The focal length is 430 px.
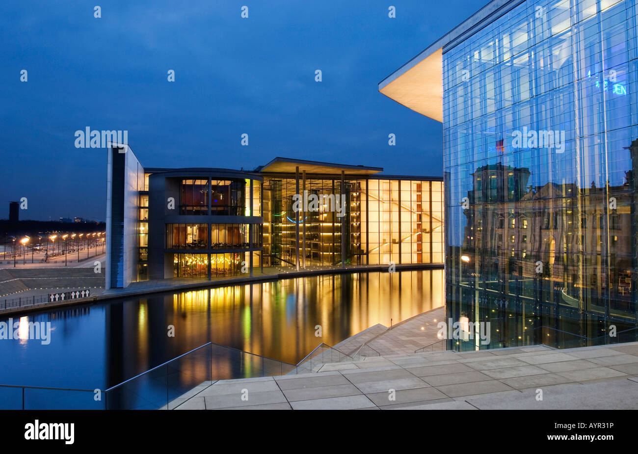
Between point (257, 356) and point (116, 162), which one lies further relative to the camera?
point (116, 162)

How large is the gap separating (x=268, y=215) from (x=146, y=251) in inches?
635

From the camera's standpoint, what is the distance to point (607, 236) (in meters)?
14.6

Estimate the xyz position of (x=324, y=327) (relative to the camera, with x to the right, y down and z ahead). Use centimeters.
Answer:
(29, 515, 2189)

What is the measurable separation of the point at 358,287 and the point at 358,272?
39.4 feet

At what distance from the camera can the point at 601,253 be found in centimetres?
1475

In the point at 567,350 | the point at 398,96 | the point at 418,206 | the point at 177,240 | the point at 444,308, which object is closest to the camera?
the point at 567,350

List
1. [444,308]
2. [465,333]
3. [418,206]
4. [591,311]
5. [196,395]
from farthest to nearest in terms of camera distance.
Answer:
[418,206], [444,308], [465,333], [591,311], [196,395]

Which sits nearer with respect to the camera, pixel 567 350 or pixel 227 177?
pixel 567 350

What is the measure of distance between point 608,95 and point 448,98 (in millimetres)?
9609

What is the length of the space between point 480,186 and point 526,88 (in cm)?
484

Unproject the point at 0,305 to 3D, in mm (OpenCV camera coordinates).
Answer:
(-17966, 4433, 24031)

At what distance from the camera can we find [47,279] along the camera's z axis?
37375 mm

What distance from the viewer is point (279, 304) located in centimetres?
2797

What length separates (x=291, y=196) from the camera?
52.4m

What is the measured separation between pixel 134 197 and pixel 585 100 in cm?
3366

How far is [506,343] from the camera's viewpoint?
17531mm

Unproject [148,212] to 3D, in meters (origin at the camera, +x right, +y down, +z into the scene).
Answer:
(-15.89, -1.38, 39.78)

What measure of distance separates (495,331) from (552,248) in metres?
4.36

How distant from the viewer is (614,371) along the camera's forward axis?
26.6 feet

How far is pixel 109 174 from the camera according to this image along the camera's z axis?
31734 mm

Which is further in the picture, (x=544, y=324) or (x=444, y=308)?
(x=444, y=308)

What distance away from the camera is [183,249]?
38656 mm
